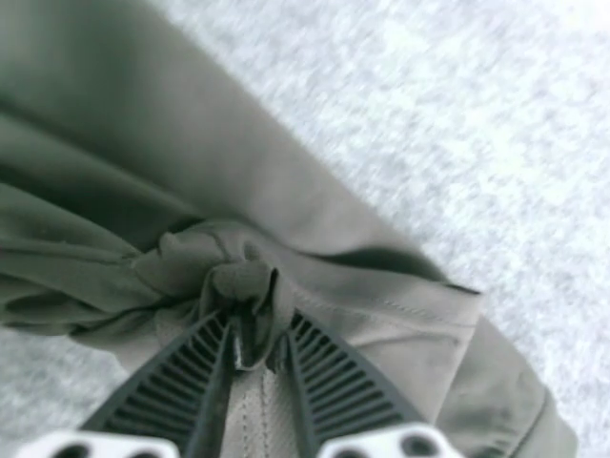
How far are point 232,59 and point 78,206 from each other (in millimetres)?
85

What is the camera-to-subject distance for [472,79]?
0.20 meters

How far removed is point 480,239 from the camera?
19.2cm

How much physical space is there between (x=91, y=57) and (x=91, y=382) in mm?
108

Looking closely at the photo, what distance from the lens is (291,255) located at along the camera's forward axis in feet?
0.50

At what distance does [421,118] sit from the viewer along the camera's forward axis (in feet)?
0.64

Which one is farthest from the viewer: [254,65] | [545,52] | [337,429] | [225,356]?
[545,52]

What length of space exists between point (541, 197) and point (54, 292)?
0.20m

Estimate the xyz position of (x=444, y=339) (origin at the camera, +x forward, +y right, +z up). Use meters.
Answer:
(0.149, 0.050, -0.040)

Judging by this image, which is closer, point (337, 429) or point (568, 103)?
point (337, 429)

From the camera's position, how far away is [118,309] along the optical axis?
133 millimetres

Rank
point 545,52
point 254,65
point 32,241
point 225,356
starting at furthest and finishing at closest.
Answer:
point 545,52 > point 254,65 > point 32,241 > point 225,356

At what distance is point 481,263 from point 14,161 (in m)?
0.18

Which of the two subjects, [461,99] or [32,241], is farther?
[461,99]

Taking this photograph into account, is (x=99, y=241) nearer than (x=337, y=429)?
No

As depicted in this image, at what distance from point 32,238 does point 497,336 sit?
166 mm

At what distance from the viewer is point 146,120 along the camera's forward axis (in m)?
0.14

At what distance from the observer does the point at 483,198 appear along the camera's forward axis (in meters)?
0.20

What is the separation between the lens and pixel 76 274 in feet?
0.43

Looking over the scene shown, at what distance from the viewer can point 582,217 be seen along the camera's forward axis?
207 mm

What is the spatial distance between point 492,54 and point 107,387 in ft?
0.72

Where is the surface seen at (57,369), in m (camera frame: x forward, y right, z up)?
(0.144, -0.080, -0.048)

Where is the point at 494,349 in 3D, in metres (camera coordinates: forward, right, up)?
(0.163, 0.073, -0.047)
